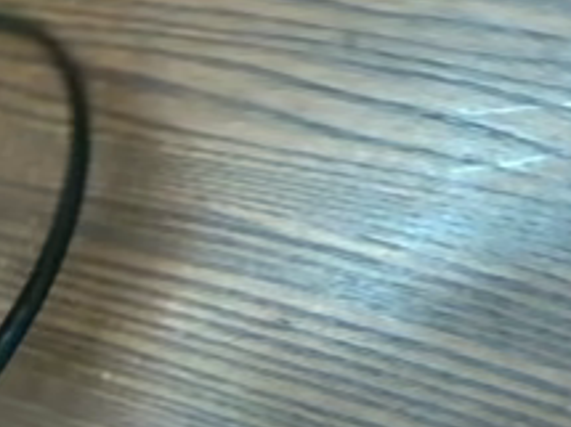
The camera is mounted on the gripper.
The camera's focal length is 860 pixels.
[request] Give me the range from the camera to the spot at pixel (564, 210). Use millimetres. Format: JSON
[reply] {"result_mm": 205}
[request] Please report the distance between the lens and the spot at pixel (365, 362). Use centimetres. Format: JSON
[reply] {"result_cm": 21.2}
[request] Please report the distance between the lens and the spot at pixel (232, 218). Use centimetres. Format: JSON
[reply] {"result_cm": 22.1}
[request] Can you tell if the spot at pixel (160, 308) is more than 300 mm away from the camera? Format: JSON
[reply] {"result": false}
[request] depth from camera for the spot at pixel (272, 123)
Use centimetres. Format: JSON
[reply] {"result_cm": 22.1}
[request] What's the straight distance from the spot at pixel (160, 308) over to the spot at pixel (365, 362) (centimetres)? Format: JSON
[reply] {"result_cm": 5.3}
